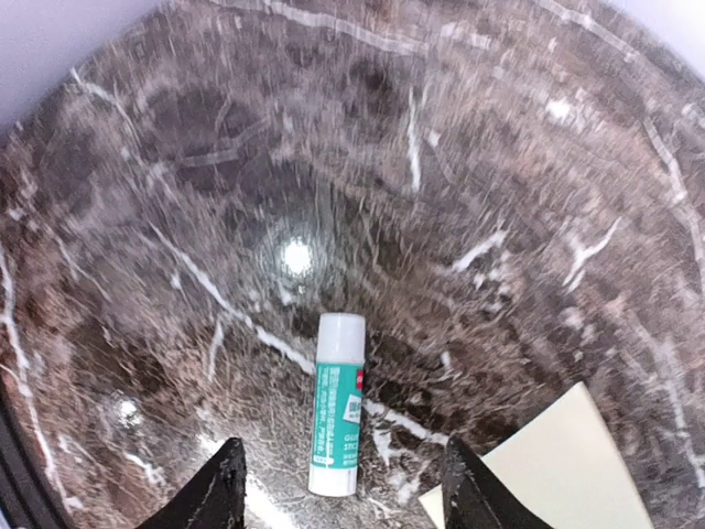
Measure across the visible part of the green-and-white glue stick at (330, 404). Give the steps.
Real size ≈ 2.2 cm
Edge pixels: (314, 403), (361, 406)
Size in the image = sqrt((361 - 314)^2 + (406 - 403)^2) = 47 px
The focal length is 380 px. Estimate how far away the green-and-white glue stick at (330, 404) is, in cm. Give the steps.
Depth = focal length * real size / size in the image = 380 * 2.2 / 47 = 17.8 cm
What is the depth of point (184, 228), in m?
0.227
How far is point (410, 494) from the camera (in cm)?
17.1
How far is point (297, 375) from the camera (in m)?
0.195
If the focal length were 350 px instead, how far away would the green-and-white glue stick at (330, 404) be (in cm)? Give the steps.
Depth = focal length * real size / size in the image = 350 * 2.2 / 47 = 16.4 cm
